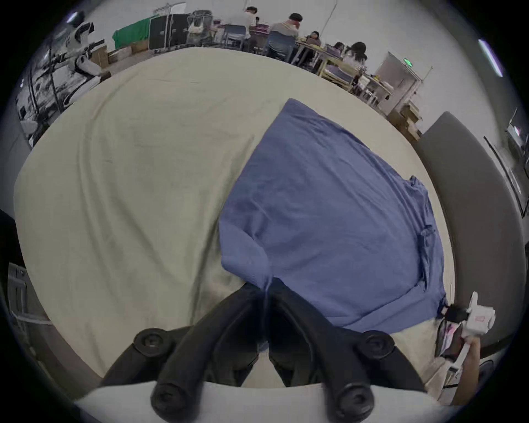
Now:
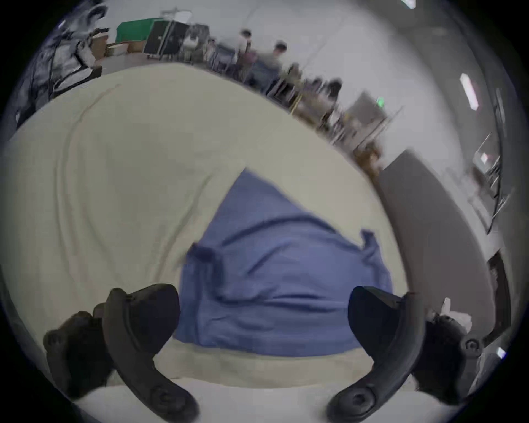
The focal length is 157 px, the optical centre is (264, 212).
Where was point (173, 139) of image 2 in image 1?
[203, 108]
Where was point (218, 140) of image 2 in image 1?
[251, 104]
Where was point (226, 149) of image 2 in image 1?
[262, 112]
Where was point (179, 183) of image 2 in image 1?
[217, 147]
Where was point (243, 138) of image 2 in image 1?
[278, 101]
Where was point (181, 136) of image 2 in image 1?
[210, 104]
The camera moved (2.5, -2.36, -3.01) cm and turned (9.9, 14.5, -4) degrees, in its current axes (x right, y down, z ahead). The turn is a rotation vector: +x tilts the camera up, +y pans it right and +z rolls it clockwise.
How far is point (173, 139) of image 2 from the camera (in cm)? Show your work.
Match in image 1: (203, 108)
Lens distortion: too large to triangulate
Depth ~ 33.5 cm
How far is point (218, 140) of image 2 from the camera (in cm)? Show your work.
Match in image 1: (251, 104)
Lens distortion: too large to triangulate
Depth ~ 44.7 cm
